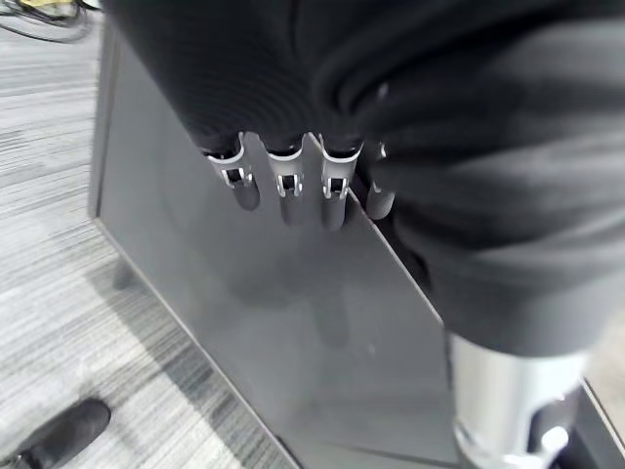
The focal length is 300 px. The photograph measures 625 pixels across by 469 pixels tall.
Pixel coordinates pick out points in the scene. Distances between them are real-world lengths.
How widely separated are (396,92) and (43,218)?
0.72m

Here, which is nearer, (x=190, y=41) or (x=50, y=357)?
(x=190, y=41)

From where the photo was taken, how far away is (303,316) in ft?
0.86

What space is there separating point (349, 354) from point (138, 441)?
508 mm

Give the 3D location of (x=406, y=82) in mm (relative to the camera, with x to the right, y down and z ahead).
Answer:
(16, -31, 56)

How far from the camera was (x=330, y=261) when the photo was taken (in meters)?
0.22

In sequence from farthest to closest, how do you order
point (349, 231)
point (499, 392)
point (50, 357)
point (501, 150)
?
point (50, 357) → point (349, 231) → point (499, 392) → point (501, 150)

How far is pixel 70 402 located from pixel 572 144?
686mm

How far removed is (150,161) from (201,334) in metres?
0.23

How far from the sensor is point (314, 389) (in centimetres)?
30.6

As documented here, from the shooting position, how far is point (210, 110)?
78 millimetres

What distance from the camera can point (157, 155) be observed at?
0.27 metres

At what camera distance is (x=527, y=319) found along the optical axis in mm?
61

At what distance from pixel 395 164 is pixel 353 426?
11.56 inches

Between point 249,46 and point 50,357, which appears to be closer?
point 249,46

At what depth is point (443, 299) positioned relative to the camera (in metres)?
0.07

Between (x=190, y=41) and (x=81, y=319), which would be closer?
(x=190, y=41)

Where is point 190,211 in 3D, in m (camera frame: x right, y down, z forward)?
(-0.119, -0.037, 0.283)

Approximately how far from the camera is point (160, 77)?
0.236 feet

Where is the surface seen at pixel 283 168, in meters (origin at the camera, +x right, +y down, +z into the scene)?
(-0.018, -0.043, 0.156)

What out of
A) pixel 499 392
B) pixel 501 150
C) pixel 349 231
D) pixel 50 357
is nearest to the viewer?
pixel 501 150

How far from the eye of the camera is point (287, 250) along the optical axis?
0.23 meters

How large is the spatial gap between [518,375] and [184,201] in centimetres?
28.2
